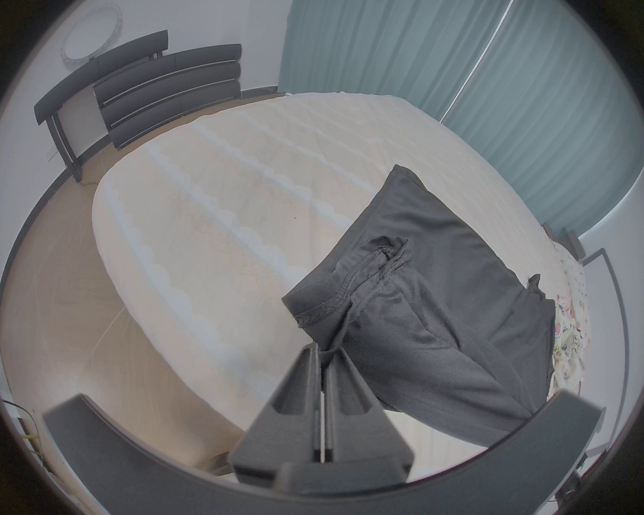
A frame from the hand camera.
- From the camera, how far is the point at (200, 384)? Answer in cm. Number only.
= 9.1
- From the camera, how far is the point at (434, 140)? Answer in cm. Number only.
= 45.5
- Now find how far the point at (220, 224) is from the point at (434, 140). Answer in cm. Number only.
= 67.9
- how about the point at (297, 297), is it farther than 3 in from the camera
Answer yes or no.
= yes
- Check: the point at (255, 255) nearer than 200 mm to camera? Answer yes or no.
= yes
